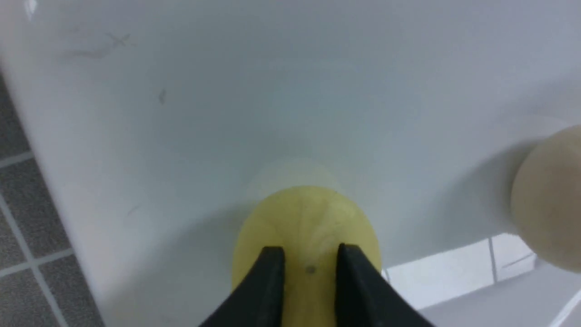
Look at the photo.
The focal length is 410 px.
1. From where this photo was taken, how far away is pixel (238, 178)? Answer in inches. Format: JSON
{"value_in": 6.1}
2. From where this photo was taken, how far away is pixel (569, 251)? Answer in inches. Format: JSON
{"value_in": 5.9}
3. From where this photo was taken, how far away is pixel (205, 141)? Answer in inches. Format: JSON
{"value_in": 5.9}
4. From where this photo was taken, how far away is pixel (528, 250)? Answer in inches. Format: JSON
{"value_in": 6.9}
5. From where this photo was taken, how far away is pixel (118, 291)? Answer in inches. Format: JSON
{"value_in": 5.9}
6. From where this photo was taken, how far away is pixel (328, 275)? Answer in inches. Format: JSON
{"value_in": 4.5}
